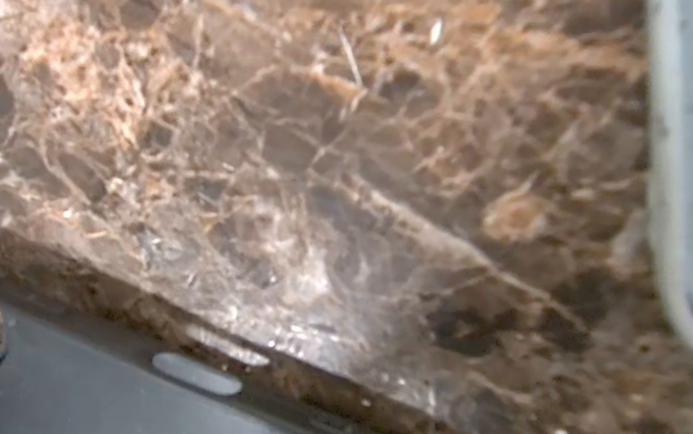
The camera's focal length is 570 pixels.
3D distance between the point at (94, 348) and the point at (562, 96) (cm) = 9.4
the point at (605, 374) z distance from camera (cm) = 8.6
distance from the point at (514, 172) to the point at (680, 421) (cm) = 4.1
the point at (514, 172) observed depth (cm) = 8.7
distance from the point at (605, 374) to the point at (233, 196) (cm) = 6.6
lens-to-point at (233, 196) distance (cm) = 10.3
